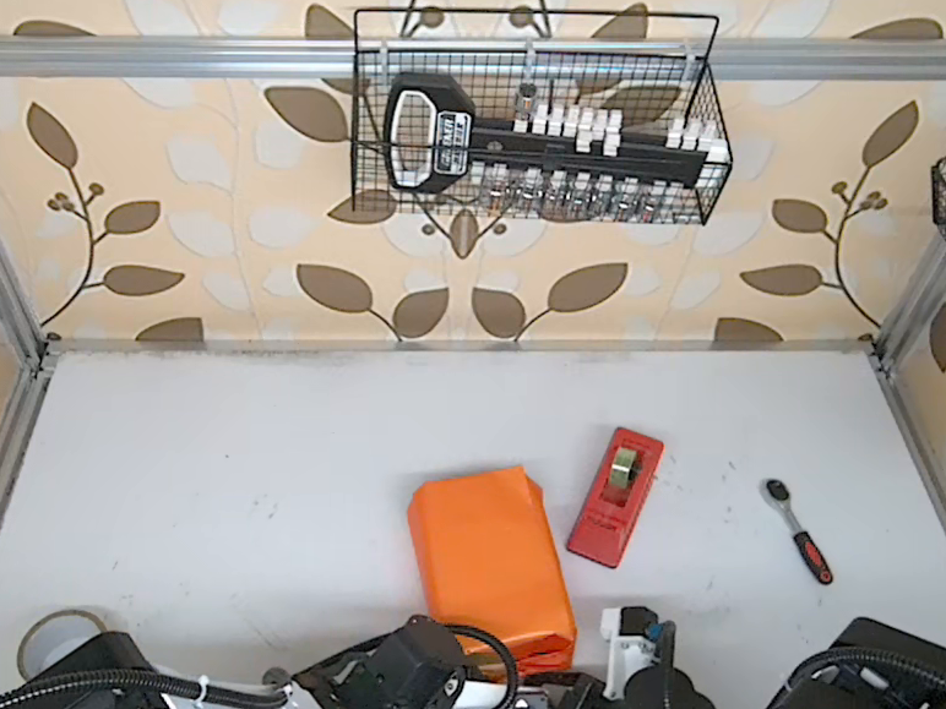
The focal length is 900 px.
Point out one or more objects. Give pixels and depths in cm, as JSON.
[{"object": "ratchet wrench red handle", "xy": [776, 490], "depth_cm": 106.0}, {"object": "socket set black rail", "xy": [558, 158], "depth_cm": 85.5}]
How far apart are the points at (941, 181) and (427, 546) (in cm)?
61.4
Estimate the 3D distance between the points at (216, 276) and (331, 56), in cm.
35.5
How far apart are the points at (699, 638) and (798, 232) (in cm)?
52.6
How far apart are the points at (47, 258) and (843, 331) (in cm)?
106.8
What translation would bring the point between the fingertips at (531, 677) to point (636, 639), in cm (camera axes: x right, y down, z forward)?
8.6, -5.7, -8.1
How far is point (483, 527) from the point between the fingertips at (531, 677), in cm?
16.4
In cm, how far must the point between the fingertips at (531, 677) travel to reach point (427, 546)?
17.1
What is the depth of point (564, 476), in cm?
107.7
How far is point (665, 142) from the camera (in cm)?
83.7
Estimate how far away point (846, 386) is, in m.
1.204
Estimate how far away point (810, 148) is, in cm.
102.7
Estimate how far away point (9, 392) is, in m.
1.243
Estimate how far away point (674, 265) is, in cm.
116.2
